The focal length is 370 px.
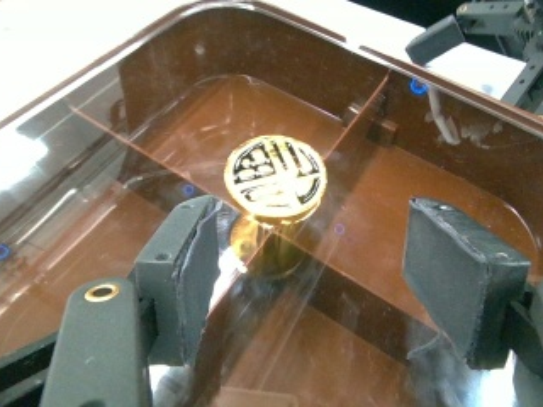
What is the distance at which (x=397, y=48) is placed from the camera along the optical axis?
31.2 centimetres

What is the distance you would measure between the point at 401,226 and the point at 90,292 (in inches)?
7.01

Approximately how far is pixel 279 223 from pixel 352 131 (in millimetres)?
96

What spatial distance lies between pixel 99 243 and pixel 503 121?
0.222m

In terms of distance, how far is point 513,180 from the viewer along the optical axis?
205mm

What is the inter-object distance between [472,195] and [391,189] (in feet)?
0.166

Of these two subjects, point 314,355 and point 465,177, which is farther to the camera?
point 465,177

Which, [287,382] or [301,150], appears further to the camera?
[287,382]

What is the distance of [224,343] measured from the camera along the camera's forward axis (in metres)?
0.171

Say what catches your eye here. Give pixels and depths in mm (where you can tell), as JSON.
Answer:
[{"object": "brown-tinted glass lid", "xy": [177, 87]}, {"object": "round gold knob", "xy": [275, 178], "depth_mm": 119}]

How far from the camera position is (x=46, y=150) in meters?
0.188

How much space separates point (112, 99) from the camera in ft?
0.680

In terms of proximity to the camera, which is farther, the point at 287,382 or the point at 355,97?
the point at 355,97

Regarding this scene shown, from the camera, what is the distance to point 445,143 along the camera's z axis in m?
0.217

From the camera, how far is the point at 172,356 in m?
0.074

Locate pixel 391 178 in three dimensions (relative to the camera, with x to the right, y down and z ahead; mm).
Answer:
(74, -15, 227)

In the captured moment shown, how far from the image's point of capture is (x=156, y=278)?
0.071 m

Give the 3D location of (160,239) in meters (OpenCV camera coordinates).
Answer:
(-0.024, 0.008, 0.079)
